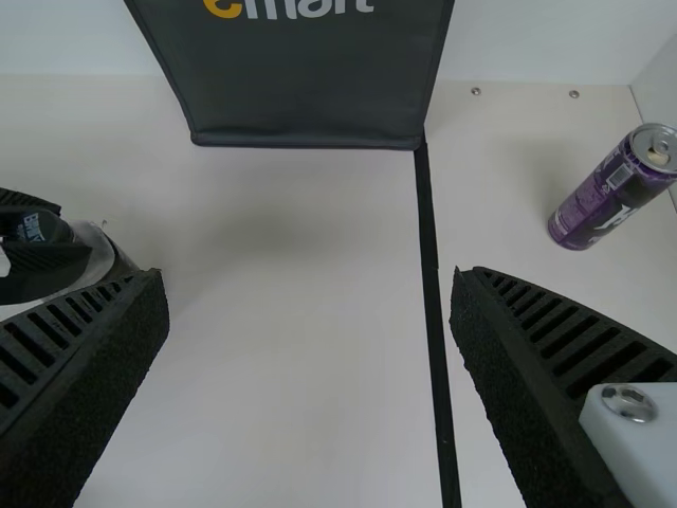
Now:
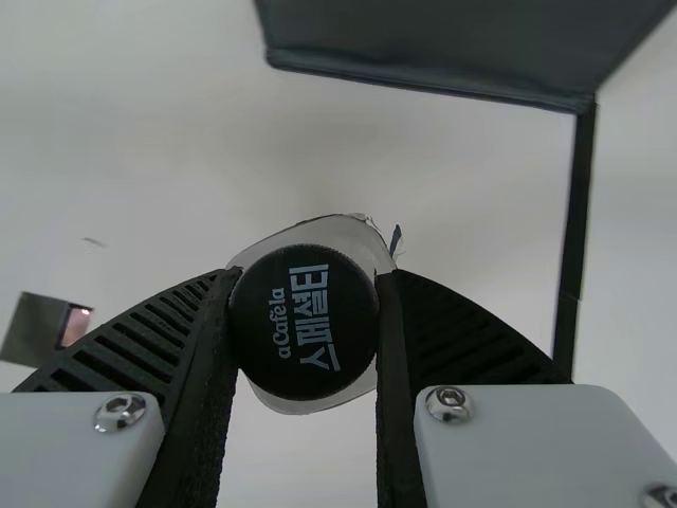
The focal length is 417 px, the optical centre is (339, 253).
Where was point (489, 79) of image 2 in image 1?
[351, 135]
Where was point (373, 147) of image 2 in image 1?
[278, 189]
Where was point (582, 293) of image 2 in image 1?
[439, 264]
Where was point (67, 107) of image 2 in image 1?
[36, 191]
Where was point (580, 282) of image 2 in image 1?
[436, 257]
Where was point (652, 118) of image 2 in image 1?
[464, 147]
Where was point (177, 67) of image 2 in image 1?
[124, 153]
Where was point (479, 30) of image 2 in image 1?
[332, 102]
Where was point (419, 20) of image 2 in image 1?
[292, 100]
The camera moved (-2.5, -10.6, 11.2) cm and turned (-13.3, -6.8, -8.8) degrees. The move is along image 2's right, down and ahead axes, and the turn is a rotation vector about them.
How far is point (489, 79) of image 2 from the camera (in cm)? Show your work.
Match in image 1: (351, 135)
Lens distortion: small
Without the rotation = (351, 135) rotated by (13.3, 6.8, 8.8) degrees = (433, 26)
Parallax in x = 433 - 489 = -56 px
Pixels from centre = 433 - 339 = 94 px
Depth = (focal length × move right - pixels from centre × move ahead) / parallax = (417 × (-2.5) - 94 × 11.2) / (-56) = (-1042.5 - 1052.8) / (-56) = -2095.3 / (-56) = 37.4 cm
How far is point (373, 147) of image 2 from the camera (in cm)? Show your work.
Match in image 1: (278, 189)
Lens distortion: small
Without the rotation = (278, 189) rotated by (13.3, 6.8, 8.8) degrees = (344, 80)
Parallax in y = 80 - 147 = -67 px
Pixels from centre = 80 - 253 = -173 px
Depth = (focal length × move down - pixels from centre × move ahead) / parallax = (417 × (-10.6) - (-173) × 11.2) / (-67) = (-4420.2 - (-1937.6)) / (-67) = -2482.6 / (-67) = 37.1 cm
